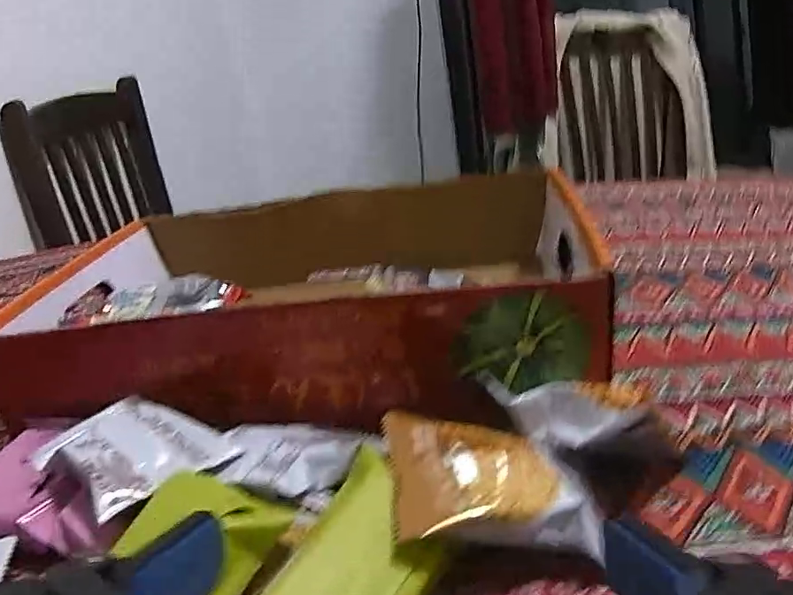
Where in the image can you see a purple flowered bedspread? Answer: I can't find the purple flowered bedspread in this picture.
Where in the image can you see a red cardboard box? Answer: x=282, y=356
